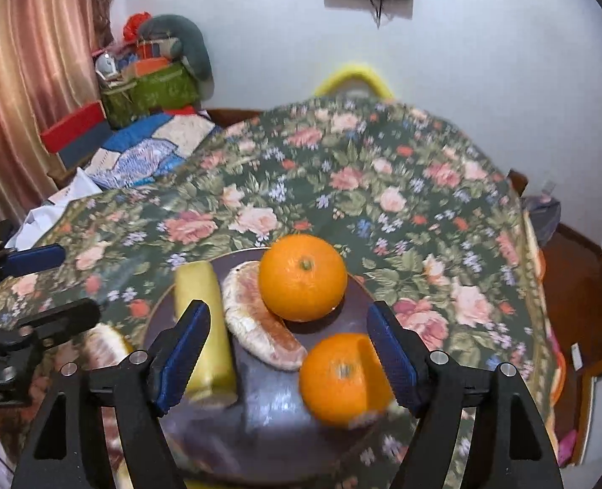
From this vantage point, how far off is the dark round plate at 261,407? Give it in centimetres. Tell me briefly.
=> In this image, the depth of the dark round plate at 261,407 is roughly 15.8 cm.
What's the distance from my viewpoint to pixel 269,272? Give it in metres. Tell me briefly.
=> The camera sees pixel 269,272 at a depth of 0.183 m.
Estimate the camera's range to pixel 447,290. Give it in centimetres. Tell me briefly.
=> In this image, the depth of pixel 447,290 is roughly 23.3 cm.
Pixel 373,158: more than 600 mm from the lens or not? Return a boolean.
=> false
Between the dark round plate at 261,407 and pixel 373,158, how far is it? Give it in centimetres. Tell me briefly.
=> The straight-line distance between pixel 373,158 and the dark round plate at 261,407 is 36.3 cm.
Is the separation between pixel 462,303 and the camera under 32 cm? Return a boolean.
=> true
